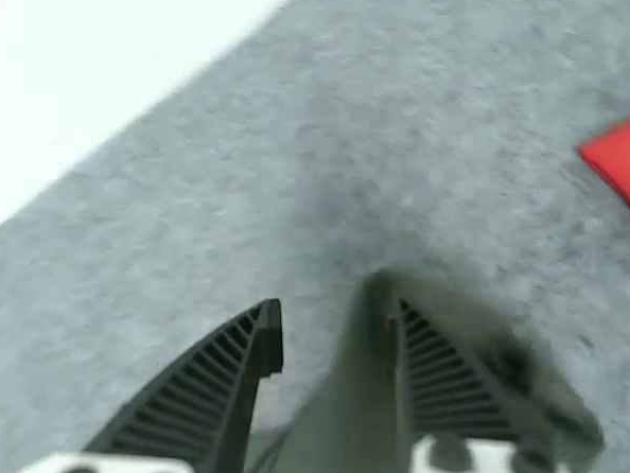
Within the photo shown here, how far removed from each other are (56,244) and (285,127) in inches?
6.89

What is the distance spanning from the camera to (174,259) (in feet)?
1.008

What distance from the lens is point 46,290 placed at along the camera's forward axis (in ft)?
1.032

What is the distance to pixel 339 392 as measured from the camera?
0.262 m

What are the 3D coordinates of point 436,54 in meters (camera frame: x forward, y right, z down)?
(0.327, 0.083, -0.124)

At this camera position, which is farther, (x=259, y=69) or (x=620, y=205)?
(x=259, y=69)

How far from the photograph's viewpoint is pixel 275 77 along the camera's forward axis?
342mm

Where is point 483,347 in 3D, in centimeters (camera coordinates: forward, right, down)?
(24.6, 8.6, 5.7)

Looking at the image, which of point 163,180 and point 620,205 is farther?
point 163,180

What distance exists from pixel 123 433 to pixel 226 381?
0.024 metres

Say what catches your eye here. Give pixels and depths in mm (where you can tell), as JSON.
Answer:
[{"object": "olive-green cloth shirt", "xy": [360, 401]}, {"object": "grey felt table", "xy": [397, 135], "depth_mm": 312}]

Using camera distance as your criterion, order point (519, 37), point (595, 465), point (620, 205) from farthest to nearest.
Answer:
point (519, 37)
point (620, 205)
point (595, 465)

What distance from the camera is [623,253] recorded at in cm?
26.5

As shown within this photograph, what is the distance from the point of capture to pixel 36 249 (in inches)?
12.83

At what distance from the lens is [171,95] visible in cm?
35.3

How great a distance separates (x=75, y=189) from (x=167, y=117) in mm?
82

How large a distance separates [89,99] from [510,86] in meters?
0.282

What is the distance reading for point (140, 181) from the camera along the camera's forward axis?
33.1 centimetres
